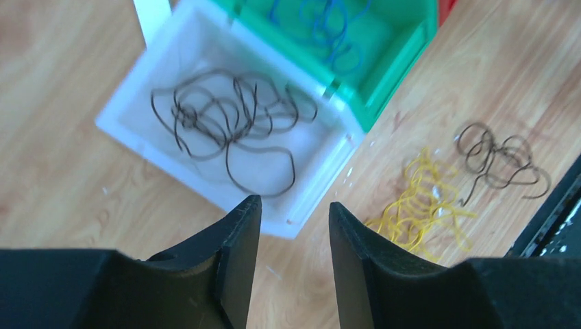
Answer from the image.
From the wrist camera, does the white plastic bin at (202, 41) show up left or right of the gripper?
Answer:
left
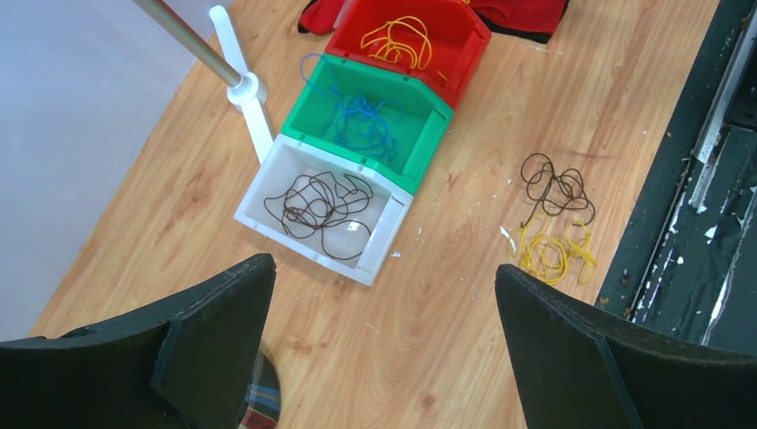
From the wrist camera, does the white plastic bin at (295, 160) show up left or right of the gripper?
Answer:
left
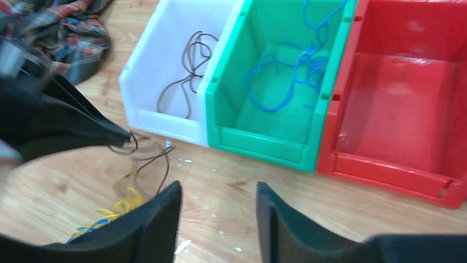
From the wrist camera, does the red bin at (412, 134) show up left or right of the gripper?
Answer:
right
